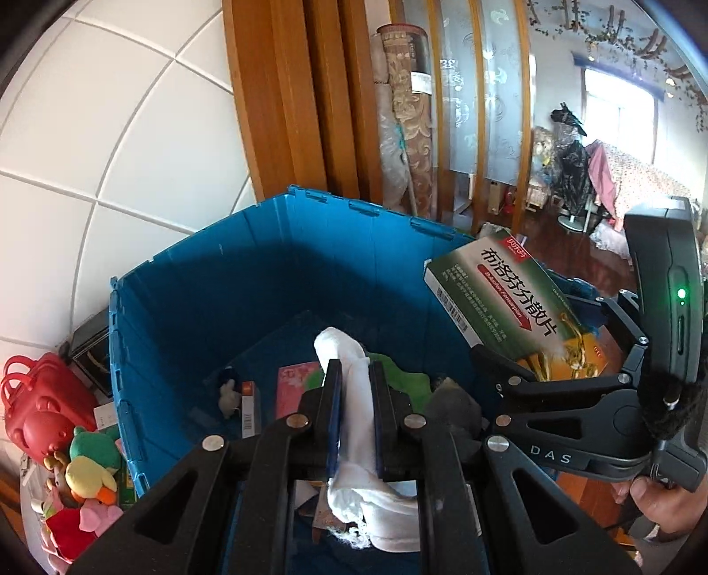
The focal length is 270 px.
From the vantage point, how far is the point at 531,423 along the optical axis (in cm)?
9.2

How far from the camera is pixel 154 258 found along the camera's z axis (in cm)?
38.1

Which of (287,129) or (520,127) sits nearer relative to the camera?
(287,129)

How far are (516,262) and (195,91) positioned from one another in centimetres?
81.3

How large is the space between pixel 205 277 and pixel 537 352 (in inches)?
20.24

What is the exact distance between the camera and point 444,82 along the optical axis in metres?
0.92

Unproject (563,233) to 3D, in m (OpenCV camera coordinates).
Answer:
(2.660, -0.822, 2.586)

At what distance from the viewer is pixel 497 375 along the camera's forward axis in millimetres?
134

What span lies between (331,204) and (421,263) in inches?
7.40

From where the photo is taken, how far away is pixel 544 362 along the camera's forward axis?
0.460 feet

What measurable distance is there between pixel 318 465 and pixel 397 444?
0.079 feet

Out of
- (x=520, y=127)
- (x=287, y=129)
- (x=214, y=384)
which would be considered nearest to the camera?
(x=214, y=384)

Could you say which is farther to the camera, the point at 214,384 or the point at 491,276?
the point at 214,384

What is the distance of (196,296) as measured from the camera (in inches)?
18.10

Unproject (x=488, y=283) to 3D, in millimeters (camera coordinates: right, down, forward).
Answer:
(94, -11, 173)

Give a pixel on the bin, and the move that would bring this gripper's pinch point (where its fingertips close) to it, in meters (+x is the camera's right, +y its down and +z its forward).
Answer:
[199,282], offset (-0.288, -0.065, 0.325)

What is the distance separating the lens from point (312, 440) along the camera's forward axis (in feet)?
0.24

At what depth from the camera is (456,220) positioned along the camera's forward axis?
1445 mm
